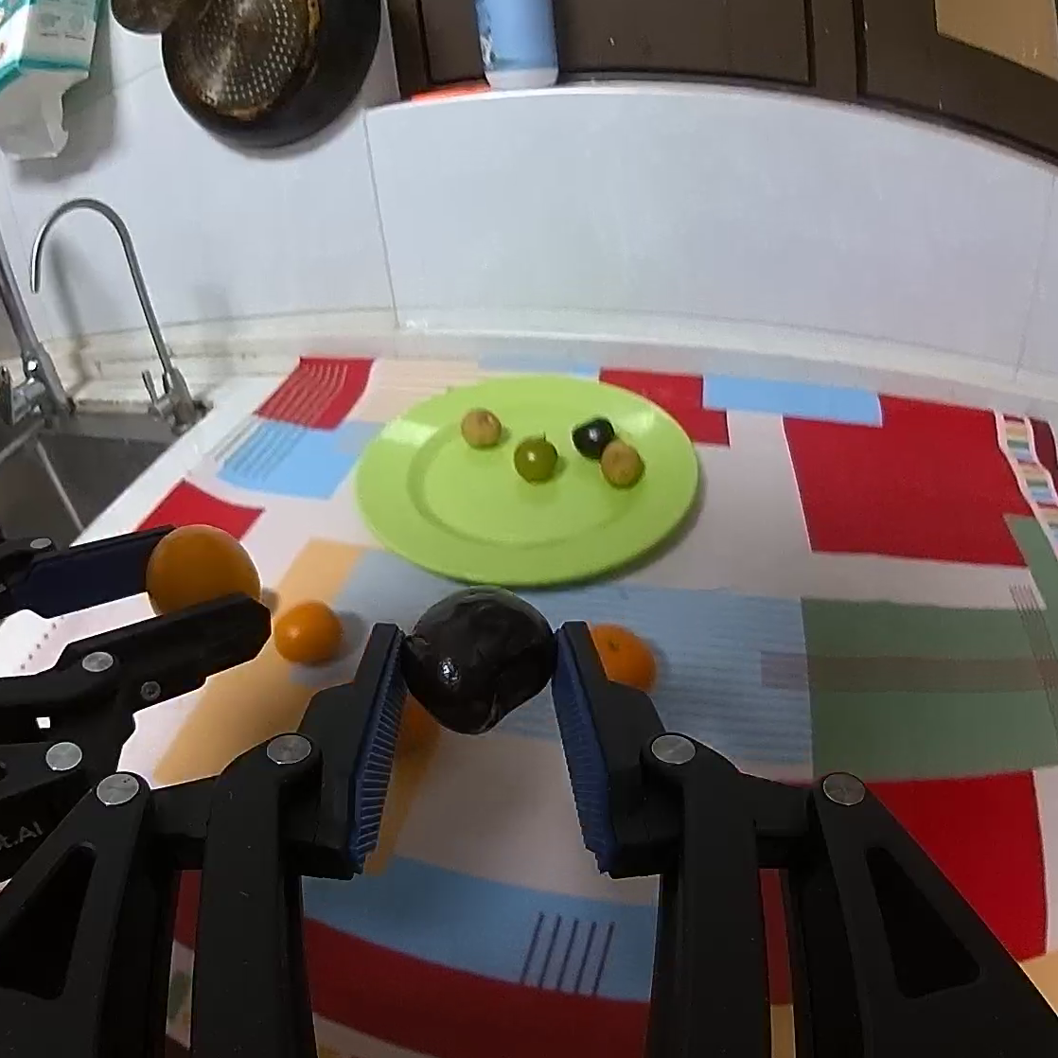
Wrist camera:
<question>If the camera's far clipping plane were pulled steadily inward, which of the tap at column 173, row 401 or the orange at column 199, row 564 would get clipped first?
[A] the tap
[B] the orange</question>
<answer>A</answer>
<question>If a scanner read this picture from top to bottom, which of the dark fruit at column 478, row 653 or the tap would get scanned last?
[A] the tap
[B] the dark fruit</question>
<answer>B</answer>
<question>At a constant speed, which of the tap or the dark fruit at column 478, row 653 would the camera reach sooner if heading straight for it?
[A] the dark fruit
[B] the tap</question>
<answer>A</answer>
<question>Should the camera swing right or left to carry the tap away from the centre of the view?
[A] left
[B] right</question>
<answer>B</answer>
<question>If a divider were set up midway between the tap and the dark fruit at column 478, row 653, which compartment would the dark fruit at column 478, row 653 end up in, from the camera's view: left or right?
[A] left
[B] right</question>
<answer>B</answer>
